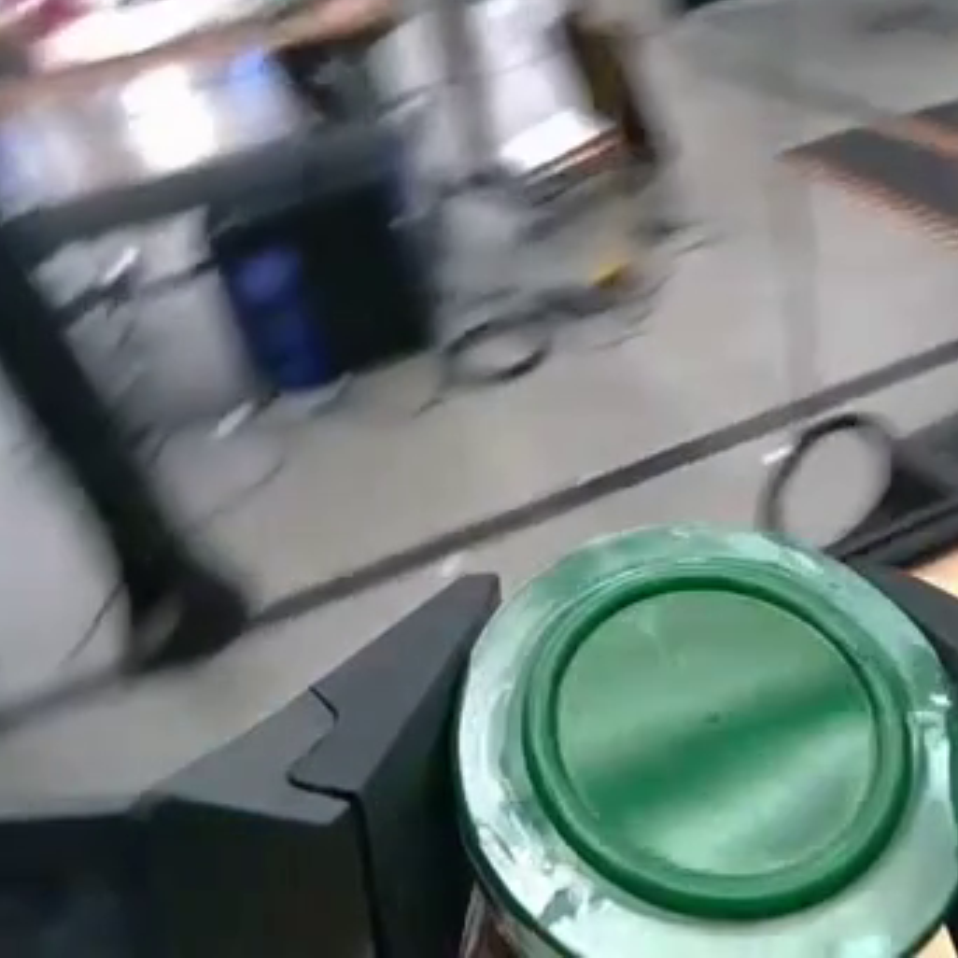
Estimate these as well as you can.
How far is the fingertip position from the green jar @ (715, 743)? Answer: 35 mm.
